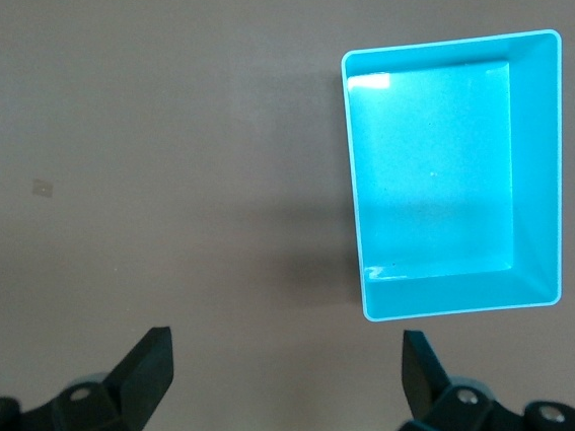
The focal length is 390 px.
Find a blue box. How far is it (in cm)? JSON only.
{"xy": [452, 122], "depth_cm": 54.2}
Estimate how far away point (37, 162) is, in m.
0.563
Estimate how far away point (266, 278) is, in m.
0.581
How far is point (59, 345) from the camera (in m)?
0.605
